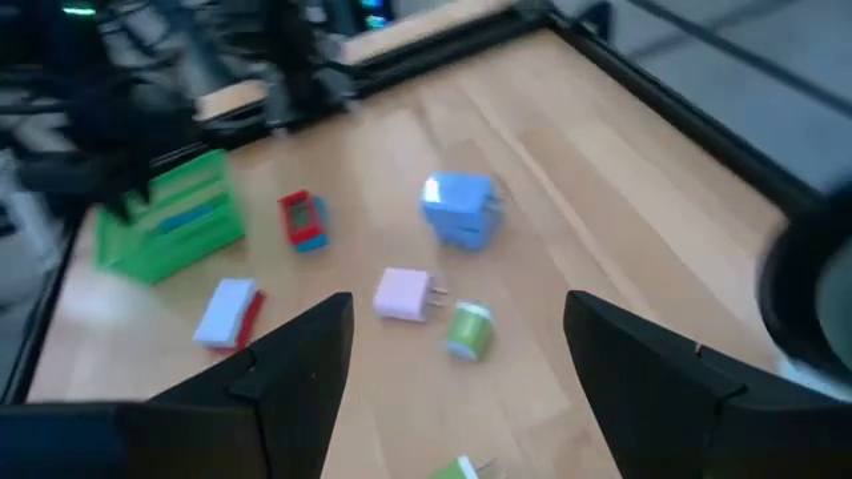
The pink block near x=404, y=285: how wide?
4 cm

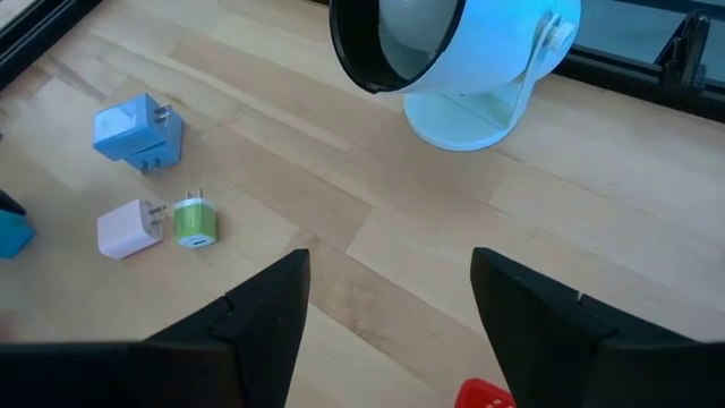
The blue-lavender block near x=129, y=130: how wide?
6 cm

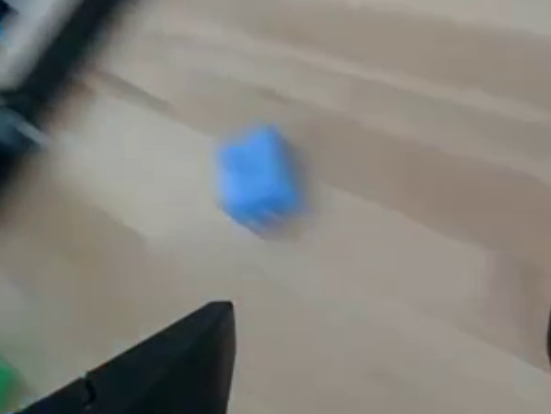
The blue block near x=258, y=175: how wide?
5 cm

